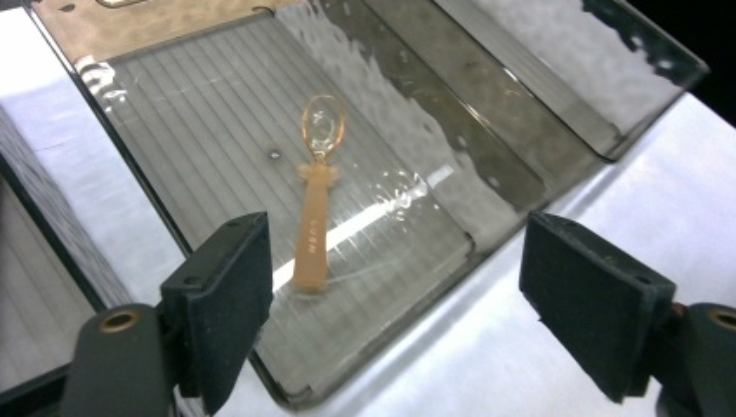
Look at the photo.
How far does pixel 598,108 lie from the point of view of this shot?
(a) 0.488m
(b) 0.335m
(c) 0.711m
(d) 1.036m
(b) 0.335m
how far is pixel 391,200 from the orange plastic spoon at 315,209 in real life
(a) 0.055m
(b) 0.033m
(a) 0.055m
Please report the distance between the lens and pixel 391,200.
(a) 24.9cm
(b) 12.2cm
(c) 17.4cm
(a) 24.9cm
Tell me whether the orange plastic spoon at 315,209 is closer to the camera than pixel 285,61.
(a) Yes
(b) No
(a) Yes
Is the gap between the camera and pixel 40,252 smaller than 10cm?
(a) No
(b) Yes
(a) No
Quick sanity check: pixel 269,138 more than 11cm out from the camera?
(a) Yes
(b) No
(a) Yes
